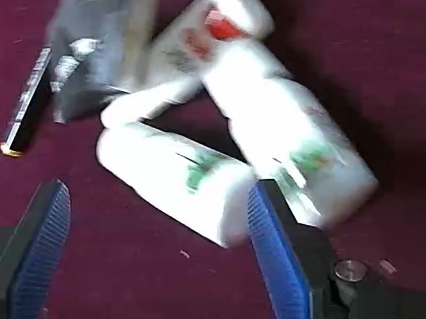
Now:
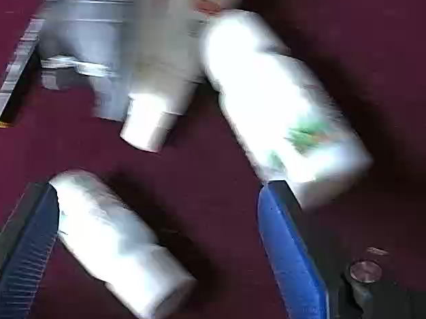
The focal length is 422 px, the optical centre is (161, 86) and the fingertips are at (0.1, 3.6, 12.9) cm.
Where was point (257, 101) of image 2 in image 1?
[264, 126]
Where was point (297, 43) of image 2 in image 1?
[297, 65]
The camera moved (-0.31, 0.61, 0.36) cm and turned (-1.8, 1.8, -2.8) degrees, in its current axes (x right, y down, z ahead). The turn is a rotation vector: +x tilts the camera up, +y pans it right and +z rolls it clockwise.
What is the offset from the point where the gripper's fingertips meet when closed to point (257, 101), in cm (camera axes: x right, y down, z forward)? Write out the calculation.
Same point in image 1: (264, 126)
Lens distortion: small
Without the rotation = (264, 126) rotated by (1.8, -1.8, 2.8) degrees = (248, 117)
Parallax in y = 117 - 101 = 16 px
Pixels from centre = 117 - 86 = 31 px
Depth = (focal length * move down - pixels from centre * move ahead) / parallax = (422 * 0.61 - 31 * 0.36) / 16 = (257.42 - 11.16) / 16 = 246.26 / 16 = 15.4 cm
Right of the camera = (x - centre x) * depth / focal length = (257 - 161) * 15.4 / 422 = 3.5 cm
Down from the camera = (y - centre y) * depth / focal length = (101 - 86) * 15.4 / 422 = 0.5 cm
Offset = (right, down, depth) - fingertips = (3.5, 0.5, 15.4) - (0.1, 3.6, 12.9) = (3.4, -3.1, 2.5) cm
If I closed now, would that point be between the fingertips? no
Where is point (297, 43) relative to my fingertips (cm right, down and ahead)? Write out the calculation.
Same point in image 1: (297, 65)
Lens distortion: too large to triangulate
Depth: about 17.5 cm
Right of the camera: about 5.9 cm
Down from the camera: about -1.9 cm
Offset = (right, down, depth) - fingertips = (5.9, -1.9, 17.5) - (0.1, 3.6, 12.9) = (5.8, -5.5, 4.6) cm
If I closed now, would that point be between the fingertips? no
